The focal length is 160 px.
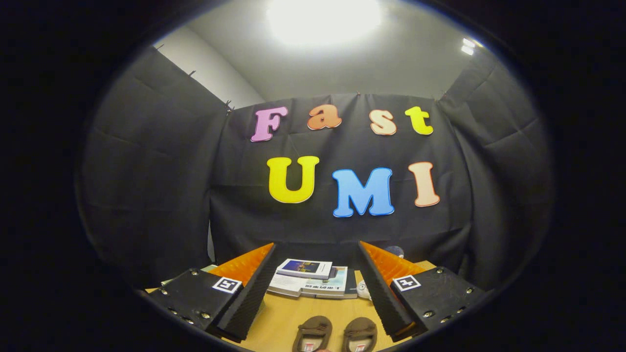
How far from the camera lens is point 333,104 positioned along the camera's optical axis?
104.6 cm

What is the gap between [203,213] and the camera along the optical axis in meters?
0.920

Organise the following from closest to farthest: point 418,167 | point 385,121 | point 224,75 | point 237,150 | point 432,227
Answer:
point 432,227, point 418,167, point 385,121, point 237,150, point 224,75

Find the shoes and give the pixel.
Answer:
(359,328)

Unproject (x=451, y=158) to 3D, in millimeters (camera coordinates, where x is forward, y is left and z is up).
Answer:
(768, -872, 181)

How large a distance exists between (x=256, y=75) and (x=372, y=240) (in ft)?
8.539

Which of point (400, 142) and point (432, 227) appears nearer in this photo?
point (432, 227)

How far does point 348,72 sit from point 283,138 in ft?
5.162

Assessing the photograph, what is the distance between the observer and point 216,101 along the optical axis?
0.991 metres

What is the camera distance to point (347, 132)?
97.5 cm

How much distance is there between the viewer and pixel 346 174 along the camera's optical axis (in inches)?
35.92

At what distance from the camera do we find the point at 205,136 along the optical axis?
92.3 centimetres

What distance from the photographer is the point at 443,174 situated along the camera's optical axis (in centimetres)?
76.8

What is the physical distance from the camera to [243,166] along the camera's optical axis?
1.040 m

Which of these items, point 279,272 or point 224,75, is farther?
point 224,75

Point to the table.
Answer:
(293, 313)

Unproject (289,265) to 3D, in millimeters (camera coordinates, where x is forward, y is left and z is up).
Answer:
(640, 131, -439)

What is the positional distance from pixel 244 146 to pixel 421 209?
50.22 inches

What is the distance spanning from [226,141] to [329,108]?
0.844 metres

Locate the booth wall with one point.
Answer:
[342,230]
